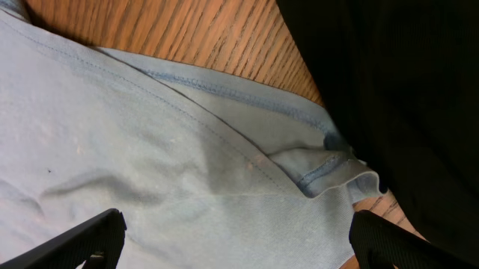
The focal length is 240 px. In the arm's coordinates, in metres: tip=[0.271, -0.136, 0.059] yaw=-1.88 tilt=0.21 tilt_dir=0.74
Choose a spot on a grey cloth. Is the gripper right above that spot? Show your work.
Grey cloth: at (162, 139)
Going straight down, the gripper lands at: (255, 158)
Error right in the image ≈ -0.067 m
Error up in the image ≈ 0.006 m
Image right, in the arm's axes = (cos(yaw), sin(yaw)) = (cos(-1.88), sin(-1.88)) = (-0.304, -0.953)
Image up, in the arm's axes = (-sin(yaw), cos(yaw)) = (0.953, -0.304)
Move = error right · image right + error up · image up = -0.067 · (-0.304, -0.953) + 0.006 · (0.953, -0.304) = (0.026, 0.062) m
Target = tip + move = (0.271, -0.136) + (0.026, 0.062) = (0.297, -0.074) m
Length of the move = √(0.026² + 0.062²) = 0.067 m
Lined up (within 0.02 m)? 0.067 ≥ 0.02, so no
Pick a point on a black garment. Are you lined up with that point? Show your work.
Black garment: at (390, 49)
Going straight down, the gripper lands at: (255, 158)
Error right in the image ≈ 0.067 m
Error up in the image ≈ 0.066 m
Image right, in the arm's axes = (cos(yaw), sin(yaw)) = (cos(-1.88), sin(-1.88)) = (-0.304, -0.953)
Image up, in the arm's axes = (-sin(yaw), cos(yaw)) = (0.953, -0.304)
Move = error right · image right + error up · image up = 0.067 · (-0.304, -0.953) + 0.066 · (0.953, -0.304) = (0.043, -0.084) m
Target = tip + move = (0.271, -0.136) + (0.043, -0.084) = (0.314, -0.220) m
Length of the move = √(0.043² + (-0.084)²) = 0.094 m
Lined up (within 0.02 m)? 0.094 ≥ 0.02, so no
